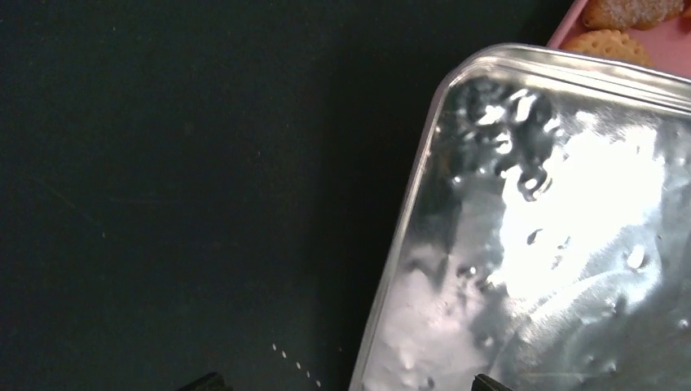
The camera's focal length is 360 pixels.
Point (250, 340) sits 154 mm from the camera.
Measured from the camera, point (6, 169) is 136 mm away.
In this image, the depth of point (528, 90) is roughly 118 mm.
